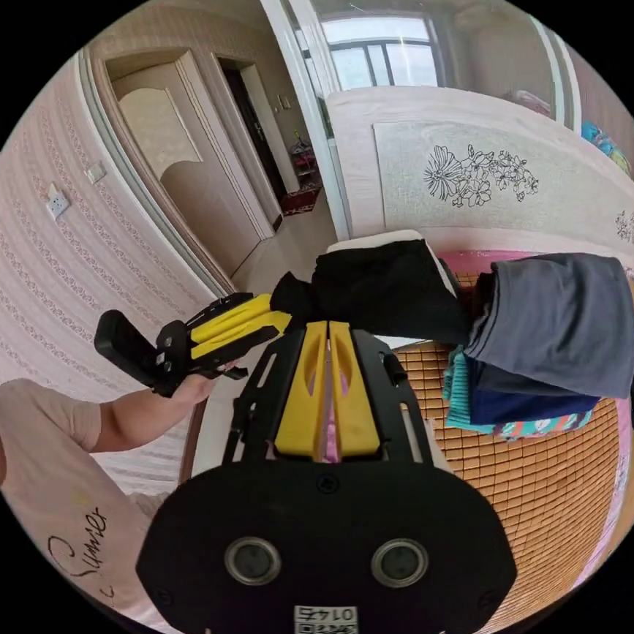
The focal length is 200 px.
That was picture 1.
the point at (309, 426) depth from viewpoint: 6.3 cm
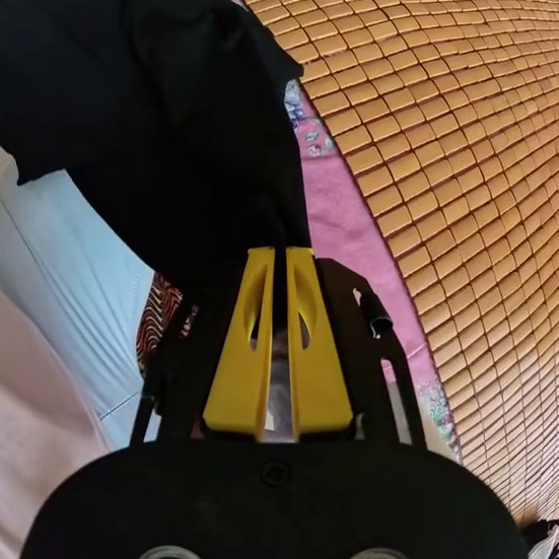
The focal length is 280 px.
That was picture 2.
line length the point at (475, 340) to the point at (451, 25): 49.1 cm
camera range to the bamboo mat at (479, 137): 30.8 cm
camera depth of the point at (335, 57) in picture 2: 29.2 cm
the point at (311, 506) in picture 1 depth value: 3.7 cm
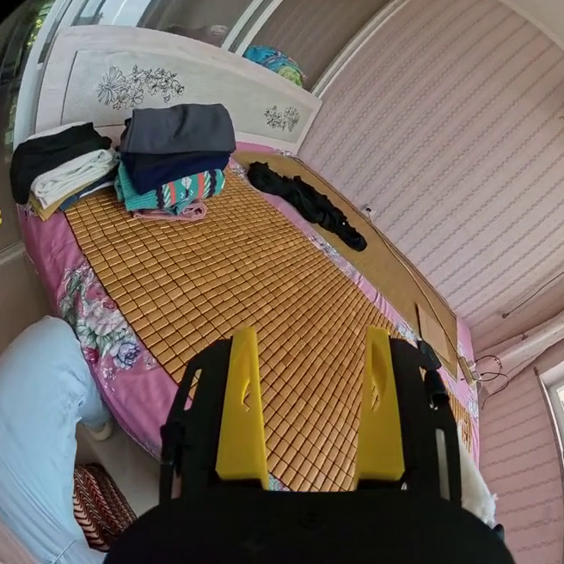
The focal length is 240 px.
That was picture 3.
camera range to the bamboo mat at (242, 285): 71.5 cm
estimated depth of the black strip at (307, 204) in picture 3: 128.9 cm
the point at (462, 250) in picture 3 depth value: 158.6 cm
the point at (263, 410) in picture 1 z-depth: 6.8 cm
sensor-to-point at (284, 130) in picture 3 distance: 169.1 cm
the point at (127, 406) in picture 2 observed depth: 25.5 cm
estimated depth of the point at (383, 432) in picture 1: 5.9 cm
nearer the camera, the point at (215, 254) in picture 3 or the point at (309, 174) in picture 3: The point at (215, 254) in picture 3
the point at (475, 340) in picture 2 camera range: 34.1 cm
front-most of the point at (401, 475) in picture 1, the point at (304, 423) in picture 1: The point at (401, 475) in picture 1
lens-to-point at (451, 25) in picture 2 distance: 28.8 cm
